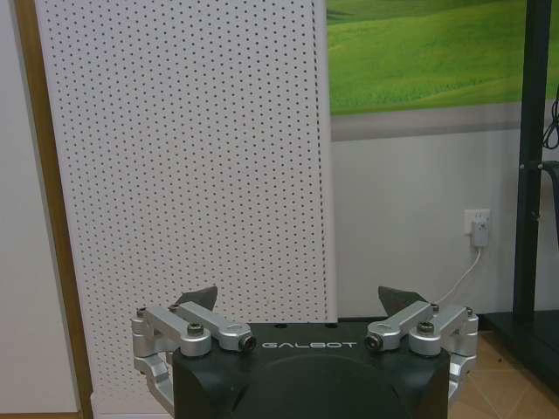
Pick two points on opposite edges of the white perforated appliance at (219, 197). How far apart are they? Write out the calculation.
Physical span ≈ 53.6 cm
Opposite edges: (65, 203), (330, 193)
Span in pixels = sqrt((330 - 65)^2 + (203 - 193)^2) = 265 px
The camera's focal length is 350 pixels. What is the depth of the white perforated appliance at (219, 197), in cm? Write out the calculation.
Depth = focal length * physical span / span in pixels = 350 * 53.6 / 265 = 70.8 cm
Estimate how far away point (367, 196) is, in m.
1.17
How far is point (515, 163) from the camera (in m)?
1.11
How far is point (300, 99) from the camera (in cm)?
63.1
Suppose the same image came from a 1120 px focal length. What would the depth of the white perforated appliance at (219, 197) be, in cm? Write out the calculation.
Depth = focal length * physical span / span in pixels = 1120 * 53.6 / 265 = 226.5 cm
